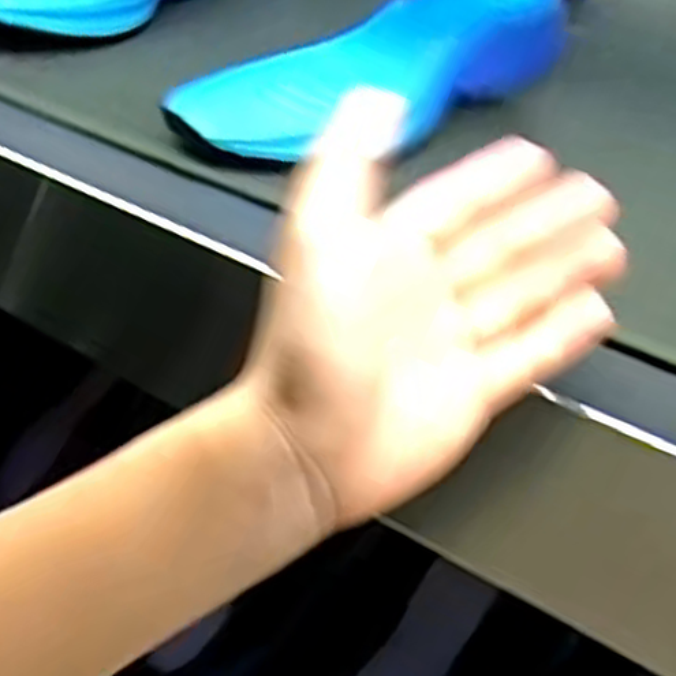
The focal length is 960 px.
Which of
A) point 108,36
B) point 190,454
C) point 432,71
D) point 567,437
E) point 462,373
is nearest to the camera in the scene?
point 190,454

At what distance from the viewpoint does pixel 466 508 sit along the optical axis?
2.676 feet

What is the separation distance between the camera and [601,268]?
1.056ft

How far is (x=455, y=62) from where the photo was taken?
0.527 m

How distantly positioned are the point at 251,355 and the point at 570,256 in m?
0.113

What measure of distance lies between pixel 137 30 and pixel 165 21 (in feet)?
0.108

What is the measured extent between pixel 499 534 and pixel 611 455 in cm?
10.9

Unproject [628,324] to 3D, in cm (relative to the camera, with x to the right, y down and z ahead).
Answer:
(10.9, -0.4, 39.0)

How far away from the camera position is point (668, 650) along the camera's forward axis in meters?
0.778

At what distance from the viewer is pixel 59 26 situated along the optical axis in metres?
0.558

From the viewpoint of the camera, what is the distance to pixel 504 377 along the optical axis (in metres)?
0.311

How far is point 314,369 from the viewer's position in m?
0.258

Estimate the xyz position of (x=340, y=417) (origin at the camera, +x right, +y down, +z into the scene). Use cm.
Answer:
(0.0, 2.2, 26.3)

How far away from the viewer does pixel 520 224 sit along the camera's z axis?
0.322 metres

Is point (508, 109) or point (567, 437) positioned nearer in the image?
point (508, 109)

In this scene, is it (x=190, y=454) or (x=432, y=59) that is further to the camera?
(x=432, y=59)

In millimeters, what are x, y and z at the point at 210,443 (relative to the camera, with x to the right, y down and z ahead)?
(-34, 28, 256)

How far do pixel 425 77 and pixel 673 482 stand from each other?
42.8cm

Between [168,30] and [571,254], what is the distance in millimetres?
401

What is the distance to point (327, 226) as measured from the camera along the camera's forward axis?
0.266 metres

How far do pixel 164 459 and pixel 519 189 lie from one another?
0.149m

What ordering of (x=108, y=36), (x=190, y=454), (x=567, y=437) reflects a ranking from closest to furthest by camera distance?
(x=190, y=454), (x=108, y=36), (x=567, y=437)
